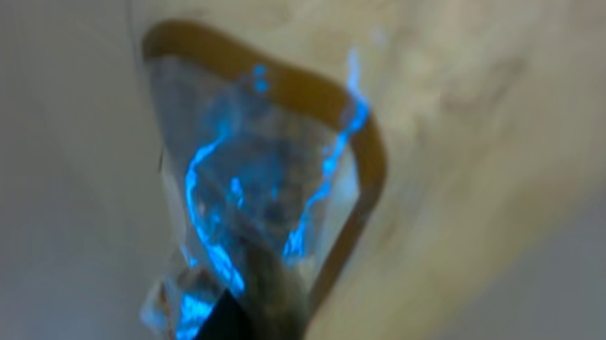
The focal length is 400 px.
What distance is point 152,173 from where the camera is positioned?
25.2 centimetres

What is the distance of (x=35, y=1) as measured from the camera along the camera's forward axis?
252 mm

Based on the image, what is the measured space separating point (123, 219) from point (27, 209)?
6.6 centimetres

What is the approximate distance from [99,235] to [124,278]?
1.28 inches

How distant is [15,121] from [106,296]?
0.429 ft

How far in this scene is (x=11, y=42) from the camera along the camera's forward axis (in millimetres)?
252

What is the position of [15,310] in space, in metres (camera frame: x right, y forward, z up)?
(-0.193, 0.258, -0.095)

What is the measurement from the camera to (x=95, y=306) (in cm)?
25.7

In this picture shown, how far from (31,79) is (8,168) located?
61 millimetres

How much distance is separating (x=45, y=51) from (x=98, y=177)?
0.092 m

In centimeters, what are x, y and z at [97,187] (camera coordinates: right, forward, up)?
(-13.4, 25.2, -1.1)

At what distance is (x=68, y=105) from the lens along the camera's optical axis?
0.826ft

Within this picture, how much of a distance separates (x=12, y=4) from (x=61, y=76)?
6.0 cm

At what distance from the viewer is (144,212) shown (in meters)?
0.254

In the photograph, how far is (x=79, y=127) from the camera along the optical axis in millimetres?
252

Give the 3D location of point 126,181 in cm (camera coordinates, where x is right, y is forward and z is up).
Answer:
(-11.4, 25.2, -0.7)

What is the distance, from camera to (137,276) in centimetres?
25.6

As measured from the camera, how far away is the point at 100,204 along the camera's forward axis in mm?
253
